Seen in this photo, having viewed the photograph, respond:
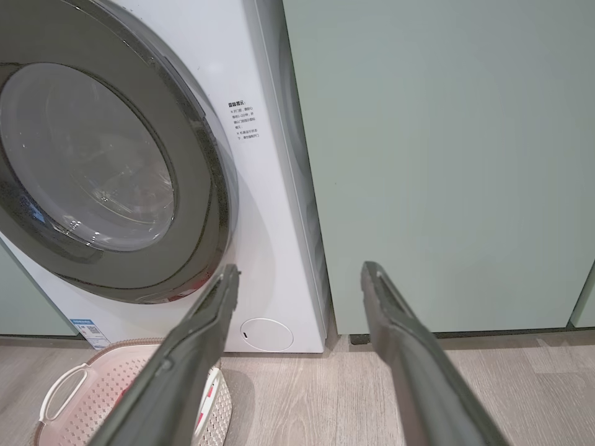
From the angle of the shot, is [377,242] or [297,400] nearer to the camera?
[377,242]

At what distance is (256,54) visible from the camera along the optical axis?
13.87 inches

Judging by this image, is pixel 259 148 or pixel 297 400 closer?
pixel 259 148

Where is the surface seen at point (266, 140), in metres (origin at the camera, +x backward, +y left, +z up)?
(-0.403, 0.041, 0.109)

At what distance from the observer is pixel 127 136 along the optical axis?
445 millimetres

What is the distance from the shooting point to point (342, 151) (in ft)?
1.328

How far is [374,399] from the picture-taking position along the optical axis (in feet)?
1.859

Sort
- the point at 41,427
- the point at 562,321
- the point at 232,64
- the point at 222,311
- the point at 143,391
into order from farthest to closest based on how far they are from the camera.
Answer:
the point at 562,321, the point at 41,427, the point at 232,64, the point at 222,311, the point at 143,391

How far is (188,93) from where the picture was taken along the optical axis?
358 millimetres

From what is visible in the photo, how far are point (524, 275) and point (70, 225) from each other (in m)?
0.794

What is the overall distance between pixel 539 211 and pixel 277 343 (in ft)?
1.706

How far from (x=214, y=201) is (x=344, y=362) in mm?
455

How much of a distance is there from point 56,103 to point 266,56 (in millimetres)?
329

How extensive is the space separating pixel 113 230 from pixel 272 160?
35.8 centimetres

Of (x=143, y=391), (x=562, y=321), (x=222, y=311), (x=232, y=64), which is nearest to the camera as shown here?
(x=143, y=391)

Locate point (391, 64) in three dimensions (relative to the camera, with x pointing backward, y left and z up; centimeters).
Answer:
(-34.3, -10.7, 18.0)

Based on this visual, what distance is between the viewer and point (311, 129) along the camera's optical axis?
0.393 meters

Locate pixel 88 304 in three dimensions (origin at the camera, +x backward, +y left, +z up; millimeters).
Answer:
(-662, 464, -182)

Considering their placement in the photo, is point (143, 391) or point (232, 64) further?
point (232, 64)

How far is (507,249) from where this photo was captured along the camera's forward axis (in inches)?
18.00

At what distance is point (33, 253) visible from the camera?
54.8cm

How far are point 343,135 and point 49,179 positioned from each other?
20.12 inches

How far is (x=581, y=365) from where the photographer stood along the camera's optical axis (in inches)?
21.58
